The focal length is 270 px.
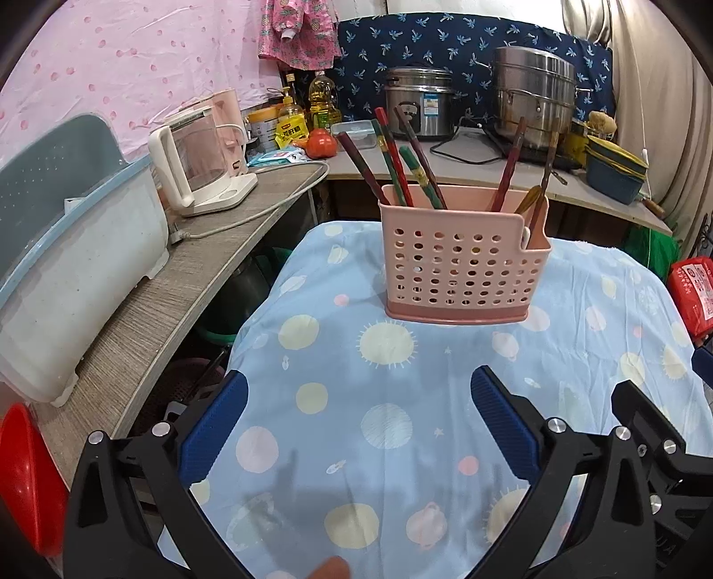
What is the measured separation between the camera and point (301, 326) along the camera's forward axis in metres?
0.33

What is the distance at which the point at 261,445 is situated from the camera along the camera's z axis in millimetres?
224

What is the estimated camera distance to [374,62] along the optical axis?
0.83 meters

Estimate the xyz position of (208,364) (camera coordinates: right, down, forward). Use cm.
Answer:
(-31.0, 15.8, 49.9)

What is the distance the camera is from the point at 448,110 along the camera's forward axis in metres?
0.72

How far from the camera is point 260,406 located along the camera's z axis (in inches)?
10.09

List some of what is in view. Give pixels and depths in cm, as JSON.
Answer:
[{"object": "pink perforated utensil holder", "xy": [459, 263], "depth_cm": 25.7}]

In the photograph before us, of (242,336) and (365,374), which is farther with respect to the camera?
(242,336)

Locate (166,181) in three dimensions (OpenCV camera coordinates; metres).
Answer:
(-0.340, -0.193, 0.377)

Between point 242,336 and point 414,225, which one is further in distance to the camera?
point 242,336

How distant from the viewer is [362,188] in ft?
2.47

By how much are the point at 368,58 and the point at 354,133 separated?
0.49 metres

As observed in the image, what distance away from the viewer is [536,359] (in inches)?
10.05

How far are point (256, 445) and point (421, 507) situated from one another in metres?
0.17

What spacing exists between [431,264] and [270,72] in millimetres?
1053

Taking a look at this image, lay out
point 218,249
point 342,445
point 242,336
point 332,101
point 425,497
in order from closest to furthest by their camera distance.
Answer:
1. point 425,497
2. point 342,445
3. point 242,336
4. point 218,249
5. point 332,101

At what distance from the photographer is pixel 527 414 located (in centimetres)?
6.7

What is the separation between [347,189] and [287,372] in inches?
24.25
